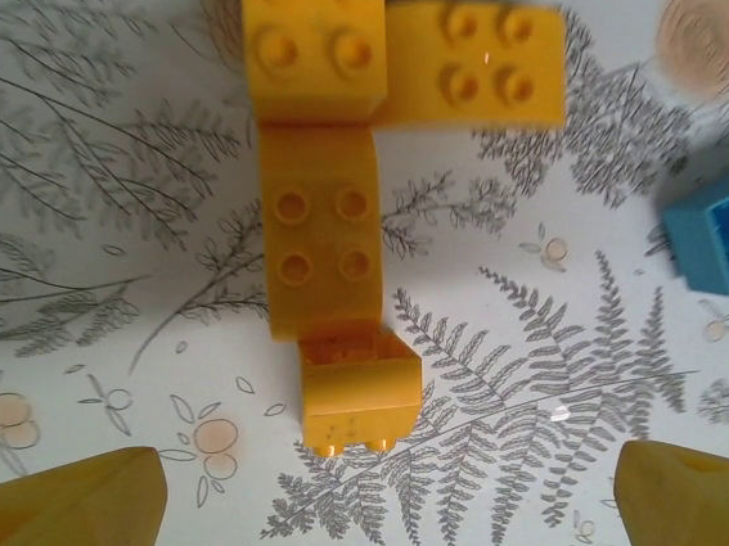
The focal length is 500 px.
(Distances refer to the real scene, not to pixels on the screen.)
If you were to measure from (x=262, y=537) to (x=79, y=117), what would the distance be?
0.138m

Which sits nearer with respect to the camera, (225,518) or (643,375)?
(225,518)

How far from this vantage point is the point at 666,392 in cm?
18.0

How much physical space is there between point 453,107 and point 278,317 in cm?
7.5

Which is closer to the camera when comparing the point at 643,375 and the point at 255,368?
the point at 255,368

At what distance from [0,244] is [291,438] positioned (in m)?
0.100

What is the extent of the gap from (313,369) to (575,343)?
0.322 feet

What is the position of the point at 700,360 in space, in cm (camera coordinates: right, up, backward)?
(12.6, -3.3, -18.1)

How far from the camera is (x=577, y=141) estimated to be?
166mm

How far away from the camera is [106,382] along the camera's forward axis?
0.148 metres

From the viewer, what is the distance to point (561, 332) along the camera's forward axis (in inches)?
6.73

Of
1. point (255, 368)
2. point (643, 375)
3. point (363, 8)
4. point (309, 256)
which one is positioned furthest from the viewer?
point (643, 375)

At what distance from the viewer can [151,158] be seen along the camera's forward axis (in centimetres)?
14.5

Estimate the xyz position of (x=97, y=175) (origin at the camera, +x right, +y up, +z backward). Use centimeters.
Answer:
(-7.5, 2.7, -14.3)

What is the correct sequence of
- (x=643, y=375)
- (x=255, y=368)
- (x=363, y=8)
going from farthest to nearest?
(x=643, y=375) > (x=255, y=368) > (x=363, y=8)

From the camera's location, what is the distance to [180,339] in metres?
0.151

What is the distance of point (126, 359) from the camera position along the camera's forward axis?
0.488ft

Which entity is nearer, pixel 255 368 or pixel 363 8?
pixel 363 8

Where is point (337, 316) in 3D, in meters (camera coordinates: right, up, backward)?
(-0.007, -0.012, -0.138)

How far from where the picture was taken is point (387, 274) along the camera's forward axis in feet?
0.522

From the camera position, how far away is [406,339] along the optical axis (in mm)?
162

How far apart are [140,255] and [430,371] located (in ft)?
0.315

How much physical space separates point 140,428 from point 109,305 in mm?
38
